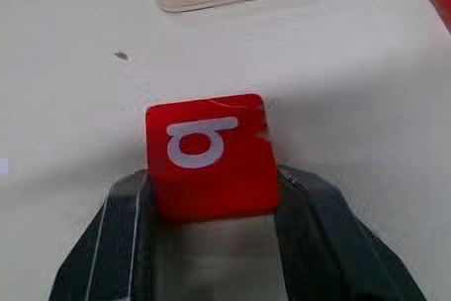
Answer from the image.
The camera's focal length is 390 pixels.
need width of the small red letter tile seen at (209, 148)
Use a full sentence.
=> The physical width of the small red letter tile seen at (209, 148) comes out to 30 mm.
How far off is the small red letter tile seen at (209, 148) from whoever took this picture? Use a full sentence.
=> The small red letter tile seen at (209, 148) is at a depth of 95 mm.
